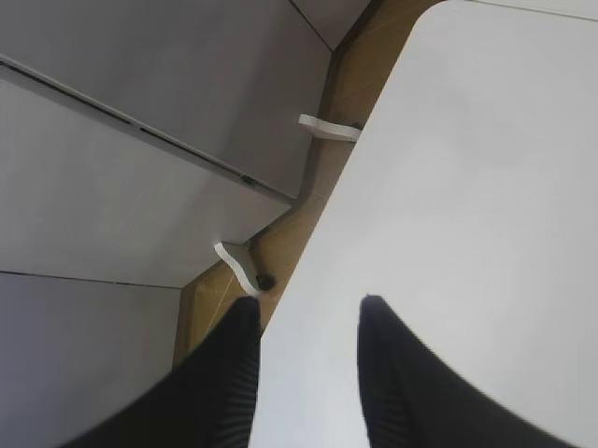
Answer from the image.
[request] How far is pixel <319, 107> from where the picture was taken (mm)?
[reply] 1204 mm.
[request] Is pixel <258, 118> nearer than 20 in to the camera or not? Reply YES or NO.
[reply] NO.
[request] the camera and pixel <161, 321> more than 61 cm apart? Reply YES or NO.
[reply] YES.
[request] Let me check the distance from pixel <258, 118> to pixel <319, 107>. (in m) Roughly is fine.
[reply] 0.26 m.
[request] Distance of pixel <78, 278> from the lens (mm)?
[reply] 1021 mm.
